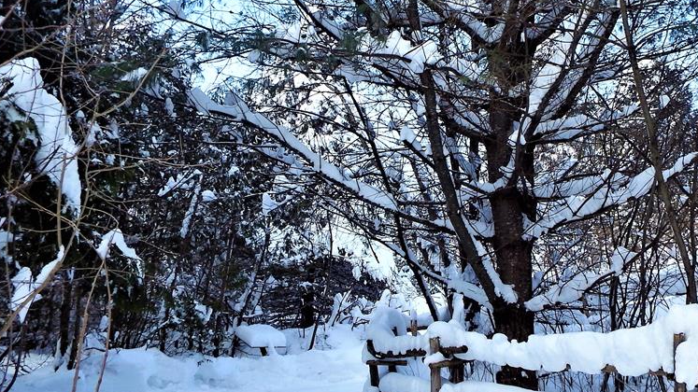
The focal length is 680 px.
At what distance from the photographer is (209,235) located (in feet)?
65.6

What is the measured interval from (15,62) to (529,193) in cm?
517

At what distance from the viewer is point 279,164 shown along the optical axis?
801 centimetres

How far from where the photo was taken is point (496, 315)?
24.4 feet

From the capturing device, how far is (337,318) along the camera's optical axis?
2846cm

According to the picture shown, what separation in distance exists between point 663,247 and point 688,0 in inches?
107

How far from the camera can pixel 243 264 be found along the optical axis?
21836 mm

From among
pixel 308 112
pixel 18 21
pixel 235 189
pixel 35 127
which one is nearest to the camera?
pixel 35 127

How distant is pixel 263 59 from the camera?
7.30m

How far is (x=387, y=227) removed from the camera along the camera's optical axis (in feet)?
29.8

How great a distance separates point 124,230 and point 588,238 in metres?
6.11

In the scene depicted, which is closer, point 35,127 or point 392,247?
point 35,127

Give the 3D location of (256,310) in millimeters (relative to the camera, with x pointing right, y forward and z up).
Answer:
(-3553, 26801, -4459)

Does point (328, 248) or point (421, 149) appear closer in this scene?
point (421, 149)

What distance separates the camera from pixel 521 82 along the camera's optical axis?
21.1 ft

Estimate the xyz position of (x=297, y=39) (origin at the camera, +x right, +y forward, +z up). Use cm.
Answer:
(-50, 700, 157)

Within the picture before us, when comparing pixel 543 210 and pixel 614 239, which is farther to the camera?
pixel 543 210

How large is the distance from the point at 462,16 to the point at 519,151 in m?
1.59

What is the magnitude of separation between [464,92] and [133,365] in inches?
401

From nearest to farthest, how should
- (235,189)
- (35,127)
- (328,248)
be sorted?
1. (35,127)
2. (235,189)
3. (328,248)

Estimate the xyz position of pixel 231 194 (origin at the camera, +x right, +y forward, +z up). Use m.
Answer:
(-2.22, 13.30, 0.02)

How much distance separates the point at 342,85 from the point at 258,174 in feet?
5.04

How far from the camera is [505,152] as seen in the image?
25.8ft
